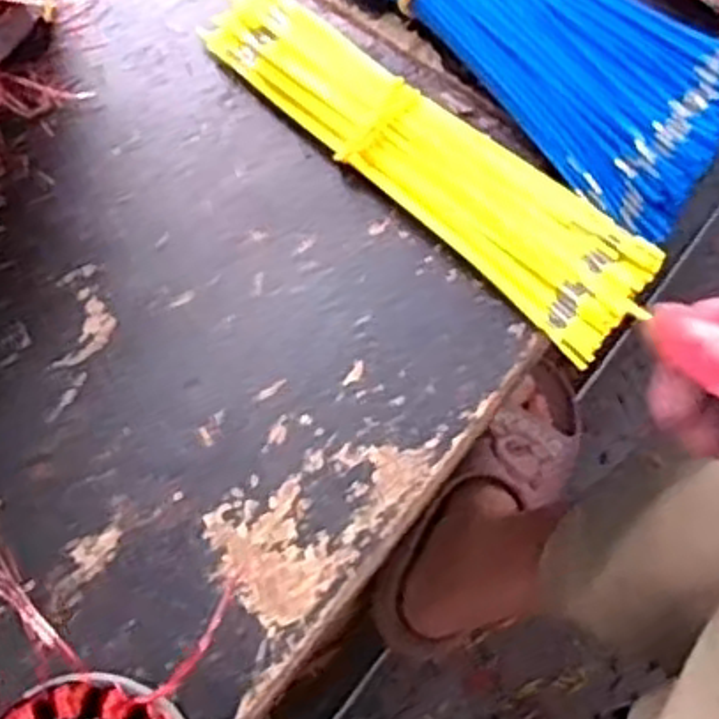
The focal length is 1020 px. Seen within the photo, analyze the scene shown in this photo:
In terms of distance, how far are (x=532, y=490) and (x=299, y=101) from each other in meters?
0.388

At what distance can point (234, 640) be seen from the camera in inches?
16.22

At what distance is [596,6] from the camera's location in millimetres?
480

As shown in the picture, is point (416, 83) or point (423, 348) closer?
point (423, 348)

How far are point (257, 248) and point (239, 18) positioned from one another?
0.111 m

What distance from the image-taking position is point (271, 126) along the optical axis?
1.629ft

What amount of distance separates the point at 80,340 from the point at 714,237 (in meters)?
0.758

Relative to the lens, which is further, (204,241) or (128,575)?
(204,241)

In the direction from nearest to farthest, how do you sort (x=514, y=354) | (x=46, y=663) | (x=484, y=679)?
(x=46, y=663) → (x=514, y=354) → (x=484, y=679)

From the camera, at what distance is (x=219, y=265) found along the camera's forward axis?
0.475 meters

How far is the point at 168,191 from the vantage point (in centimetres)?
49.3

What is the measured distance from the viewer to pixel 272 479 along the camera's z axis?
0.432m

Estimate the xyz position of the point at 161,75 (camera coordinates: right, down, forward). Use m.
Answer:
(-0.094, -0.136, 0.512)

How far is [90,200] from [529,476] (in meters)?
0.406

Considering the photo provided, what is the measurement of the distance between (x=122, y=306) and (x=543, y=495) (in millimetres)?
410

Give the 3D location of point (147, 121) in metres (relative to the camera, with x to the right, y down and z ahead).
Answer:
(-0.100, -0.113, 0.506)

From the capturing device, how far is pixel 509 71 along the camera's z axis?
47.4 centimetres

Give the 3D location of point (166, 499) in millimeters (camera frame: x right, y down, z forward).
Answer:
(-82, 60, 436)

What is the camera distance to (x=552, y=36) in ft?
1.556

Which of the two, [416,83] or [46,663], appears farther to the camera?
[416,83]

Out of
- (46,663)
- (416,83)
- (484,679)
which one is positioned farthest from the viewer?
(484,679)

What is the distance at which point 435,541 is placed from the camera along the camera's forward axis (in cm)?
74.8

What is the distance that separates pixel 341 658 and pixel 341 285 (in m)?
0.392
